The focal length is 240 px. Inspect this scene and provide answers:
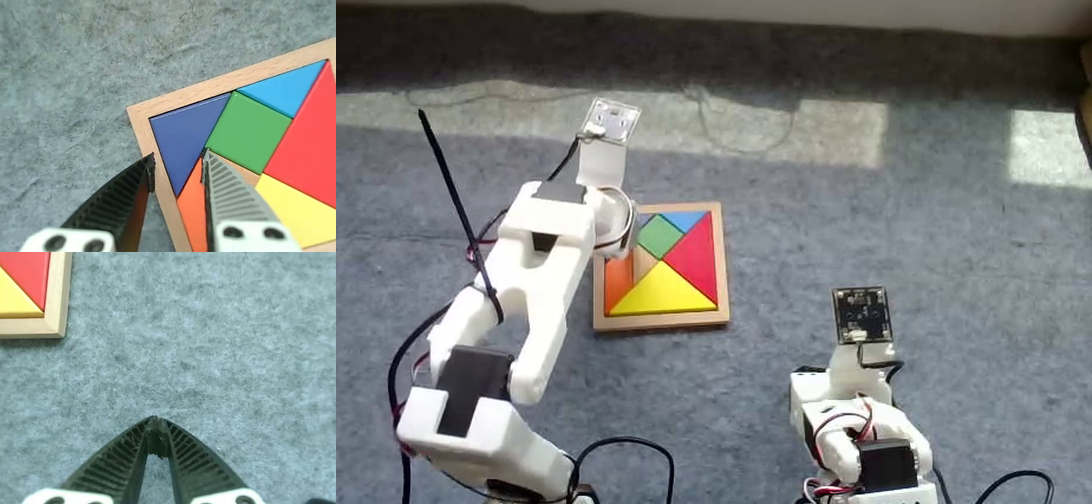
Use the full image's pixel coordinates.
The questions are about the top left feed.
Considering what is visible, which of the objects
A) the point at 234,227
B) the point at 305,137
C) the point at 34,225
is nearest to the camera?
the point at 234,227

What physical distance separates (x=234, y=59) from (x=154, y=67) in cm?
4.6

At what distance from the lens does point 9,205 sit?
15.3cm

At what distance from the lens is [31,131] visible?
14.6 centimetres

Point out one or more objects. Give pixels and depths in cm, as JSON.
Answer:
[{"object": "dark blue triangle", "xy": [183, 131], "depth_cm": 13.2}, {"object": "green square", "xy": [246, 131], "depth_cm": 13.0}]

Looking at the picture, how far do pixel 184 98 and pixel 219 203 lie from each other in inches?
2.48

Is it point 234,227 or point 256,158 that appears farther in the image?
point 256,158

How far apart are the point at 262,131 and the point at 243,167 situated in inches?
0.87

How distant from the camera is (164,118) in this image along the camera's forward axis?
0.438 feet

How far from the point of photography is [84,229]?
3.06 inches

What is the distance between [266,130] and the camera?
13.0 centimetres

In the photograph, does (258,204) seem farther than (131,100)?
No

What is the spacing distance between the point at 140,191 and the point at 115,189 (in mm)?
11

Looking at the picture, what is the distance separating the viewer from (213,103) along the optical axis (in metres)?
0.131

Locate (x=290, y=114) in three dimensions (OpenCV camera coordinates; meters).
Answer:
(0.066, -0.007, 0.128)

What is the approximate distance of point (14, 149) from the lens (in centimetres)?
14.8

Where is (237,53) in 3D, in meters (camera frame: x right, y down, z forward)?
(0.039, -0.041, 0.135)

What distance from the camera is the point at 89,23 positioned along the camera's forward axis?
138 mm
